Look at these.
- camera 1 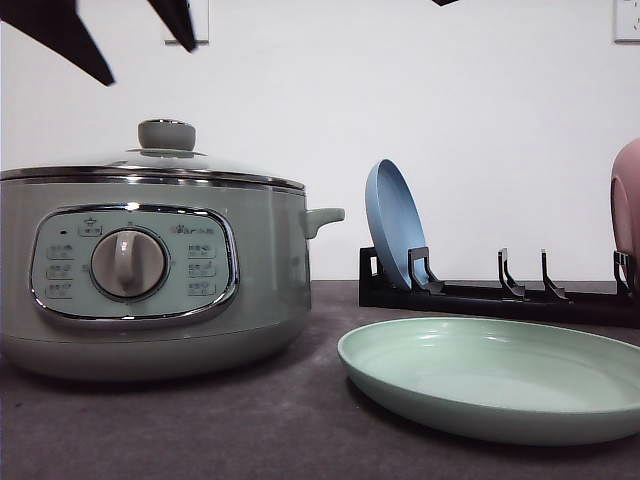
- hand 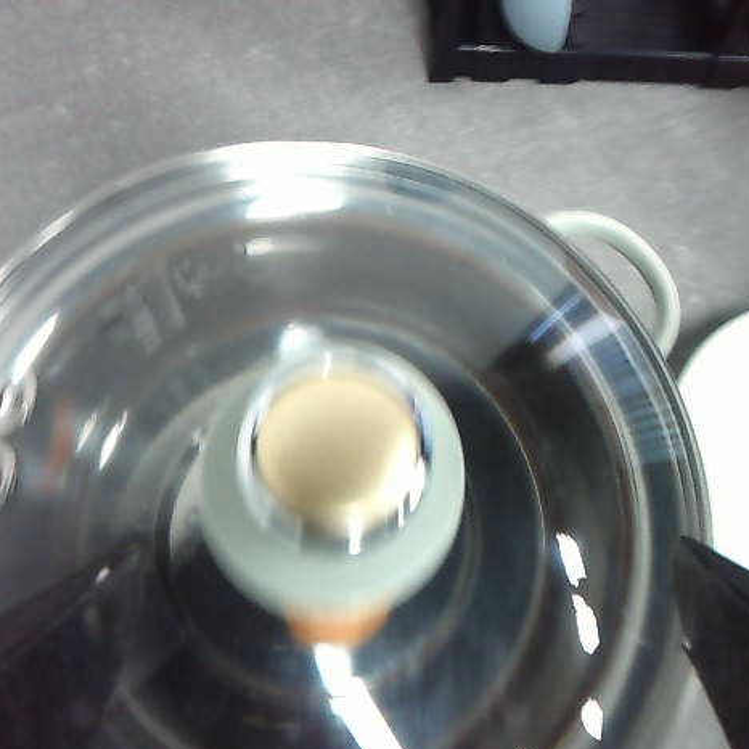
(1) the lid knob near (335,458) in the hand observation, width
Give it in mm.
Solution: 39 mm
